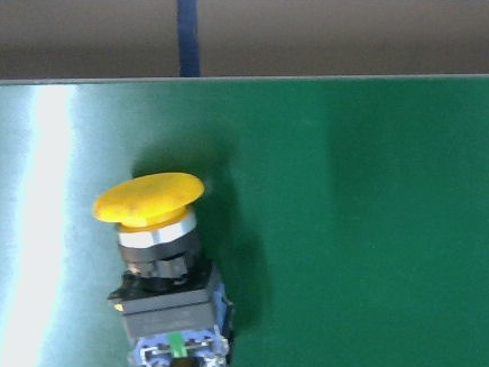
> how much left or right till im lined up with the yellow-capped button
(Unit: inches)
Left 2.8 inches.
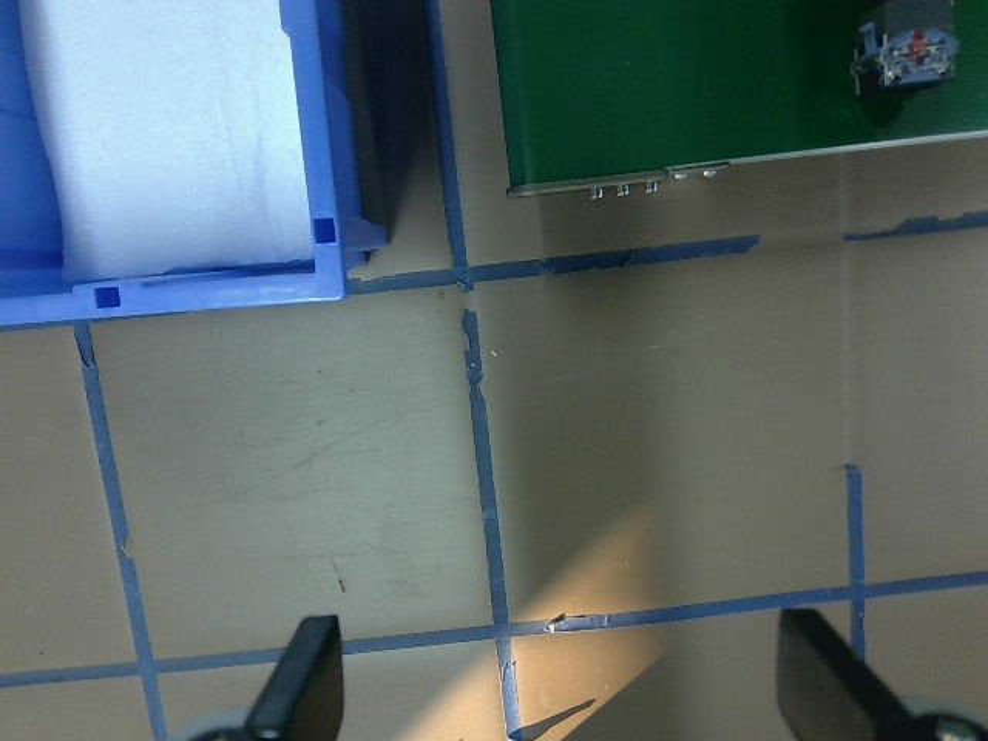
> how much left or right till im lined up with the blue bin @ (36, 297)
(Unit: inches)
Left 8.3 inches.
